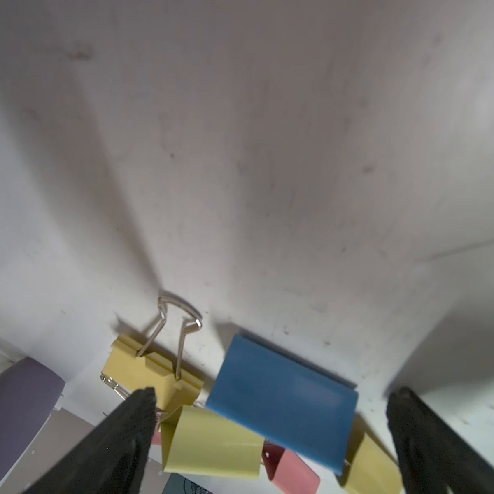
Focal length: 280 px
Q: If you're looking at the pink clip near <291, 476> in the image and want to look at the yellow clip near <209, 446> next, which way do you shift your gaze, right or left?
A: left
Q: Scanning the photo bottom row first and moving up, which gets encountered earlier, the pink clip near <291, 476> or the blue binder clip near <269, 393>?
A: the pink clip
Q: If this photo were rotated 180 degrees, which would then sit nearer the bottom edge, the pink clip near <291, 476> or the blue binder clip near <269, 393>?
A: the blue binder clip
